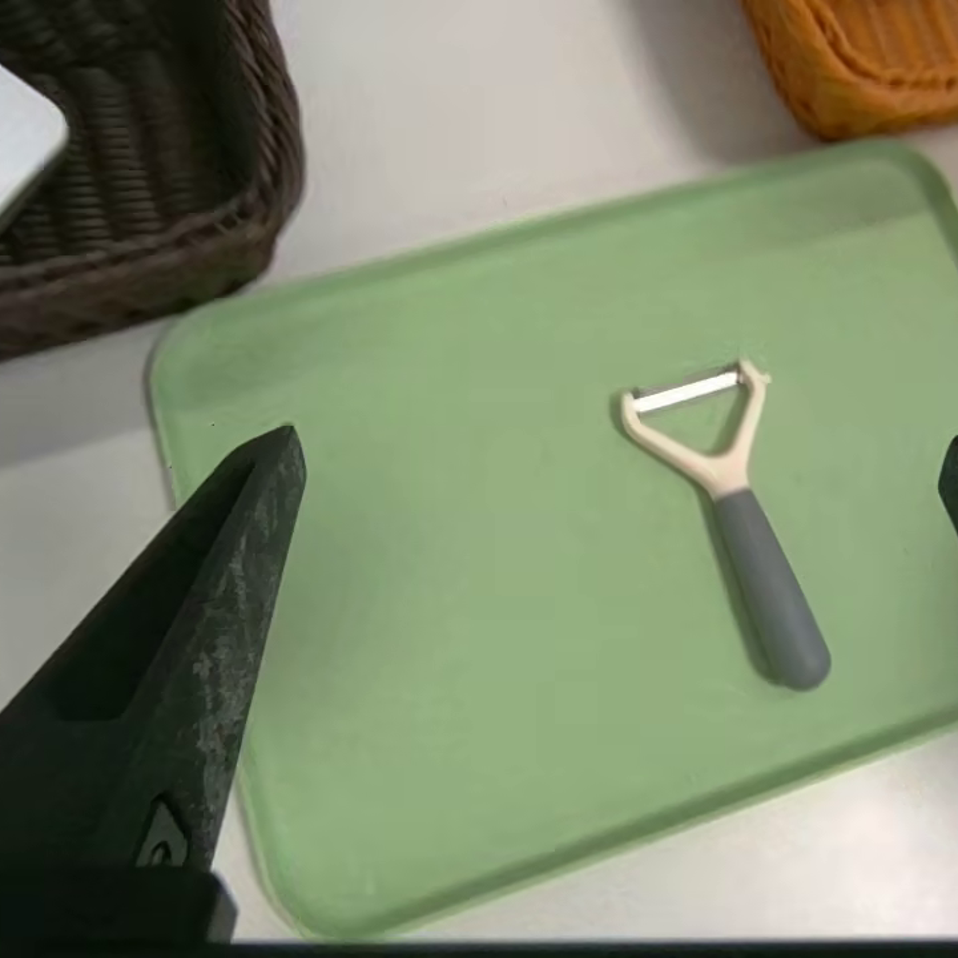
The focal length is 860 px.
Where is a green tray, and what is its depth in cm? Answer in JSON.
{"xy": [522, 713], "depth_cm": 34.9}
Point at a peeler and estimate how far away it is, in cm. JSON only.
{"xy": [788, 634], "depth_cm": 34.4}
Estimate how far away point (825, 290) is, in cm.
41.0
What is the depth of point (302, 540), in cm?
36.2
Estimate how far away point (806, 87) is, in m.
0.386
